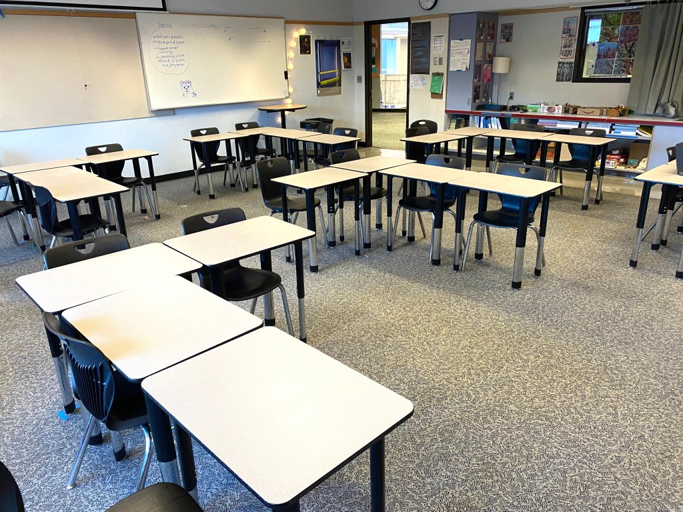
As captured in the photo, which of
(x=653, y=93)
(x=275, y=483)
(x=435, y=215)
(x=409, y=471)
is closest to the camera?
(x=275, y=483)

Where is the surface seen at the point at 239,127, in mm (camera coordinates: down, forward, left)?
(-1992, 7668, 1580)

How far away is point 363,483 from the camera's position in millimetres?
2096

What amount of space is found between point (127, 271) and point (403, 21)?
26.5ft

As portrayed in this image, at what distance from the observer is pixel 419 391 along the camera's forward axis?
8.81ft

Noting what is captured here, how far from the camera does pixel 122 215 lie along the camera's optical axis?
4.19m

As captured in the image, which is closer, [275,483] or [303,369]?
[275,483]

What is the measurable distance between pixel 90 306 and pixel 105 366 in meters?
0.48

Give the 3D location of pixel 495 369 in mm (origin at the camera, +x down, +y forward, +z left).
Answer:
(654, 2857, -888)

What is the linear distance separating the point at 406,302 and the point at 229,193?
158 inches

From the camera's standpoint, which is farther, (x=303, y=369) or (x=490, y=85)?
(x=490, y=85)

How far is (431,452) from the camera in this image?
2.26 metres

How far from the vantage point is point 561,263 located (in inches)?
168

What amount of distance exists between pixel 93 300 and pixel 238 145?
19.0 ft

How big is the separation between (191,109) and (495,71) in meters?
4.98

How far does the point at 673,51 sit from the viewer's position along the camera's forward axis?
21.5ft

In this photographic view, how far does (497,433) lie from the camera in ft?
7.76

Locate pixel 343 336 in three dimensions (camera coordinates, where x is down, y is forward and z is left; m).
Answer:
(0.52, 3.24, -0.02)

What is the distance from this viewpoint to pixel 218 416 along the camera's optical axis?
4.46ft

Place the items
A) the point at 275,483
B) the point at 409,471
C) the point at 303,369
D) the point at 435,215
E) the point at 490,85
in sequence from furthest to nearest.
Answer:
1. the point at 490,85
2. the point at 435,215
3. the point at 409,471
4. the point at 303,369
5. the point at 275,483

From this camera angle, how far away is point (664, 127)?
646 cm

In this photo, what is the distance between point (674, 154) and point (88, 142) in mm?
7084

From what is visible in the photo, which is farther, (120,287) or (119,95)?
(119,95)
